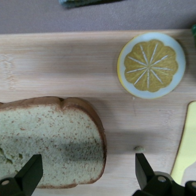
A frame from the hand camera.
Measured left/right from the fingertips, the lemon slice located at x=151, y=64 sits 2 inches right.
The Euclidean distance from the gripper fingertips to the yellow knife located at x=190, y=139 is 4 inches.
